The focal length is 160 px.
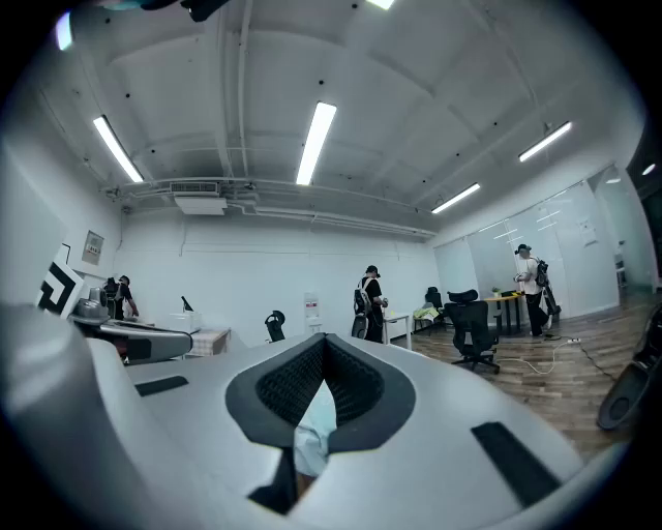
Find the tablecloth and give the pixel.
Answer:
(312, 436)

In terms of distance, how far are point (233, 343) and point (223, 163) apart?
9.795 ft

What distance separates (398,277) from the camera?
381.0 centimetres

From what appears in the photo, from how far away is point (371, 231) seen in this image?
3.96m

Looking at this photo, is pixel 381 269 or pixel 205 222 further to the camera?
pixel 381 269

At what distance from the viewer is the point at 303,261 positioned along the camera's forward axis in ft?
10.24

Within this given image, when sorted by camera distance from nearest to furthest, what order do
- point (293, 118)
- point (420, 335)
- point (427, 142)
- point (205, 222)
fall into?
point (293, 118) → point (427, 142) → point (205, 222) → point (420, 335)

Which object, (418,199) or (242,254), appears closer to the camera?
(242,254)

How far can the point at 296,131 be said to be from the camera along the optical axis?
6.529 ft

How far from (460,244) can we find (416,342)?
9.206ft

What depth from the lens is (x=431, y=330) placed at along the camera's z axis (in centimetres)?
344.6

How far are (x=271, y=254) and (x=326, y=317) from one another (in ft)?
5.35

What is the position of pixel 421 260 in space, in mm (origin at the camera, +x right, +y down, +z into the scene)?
(2802, 7, 4285)

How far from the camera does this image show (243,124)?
168.8cm

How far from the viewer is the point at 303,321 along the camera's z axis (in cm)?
277.3

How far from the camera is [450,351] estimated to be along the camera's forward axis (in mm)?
2032

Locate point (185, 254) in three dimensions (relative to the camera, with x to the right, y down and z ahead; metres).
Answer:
(-2.735, -0.114, 2.377)

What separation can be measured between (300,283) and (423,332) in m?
3.36
